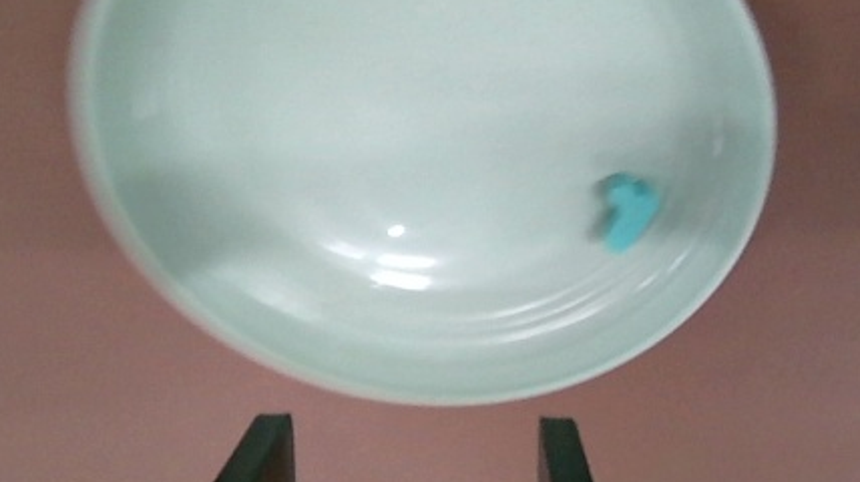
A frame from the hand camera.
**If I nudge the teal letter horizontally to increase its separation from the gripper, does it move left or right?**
right

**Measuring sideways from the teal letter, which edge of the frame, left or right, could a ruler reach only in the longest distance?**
left

